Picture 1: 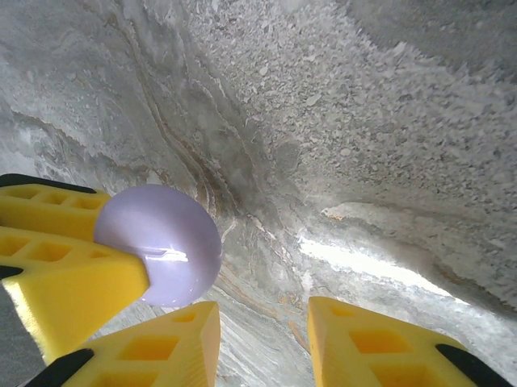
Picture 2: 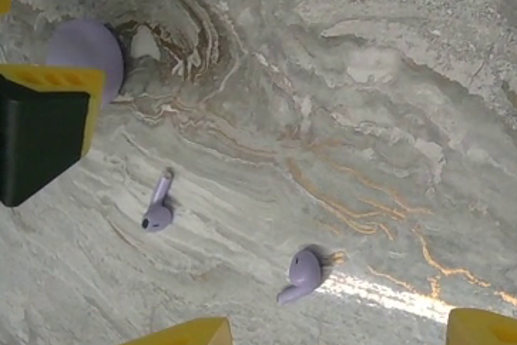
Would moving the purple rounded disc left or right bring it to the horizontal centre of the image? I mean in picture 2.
Right
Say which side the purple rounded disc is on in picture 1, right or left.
Left
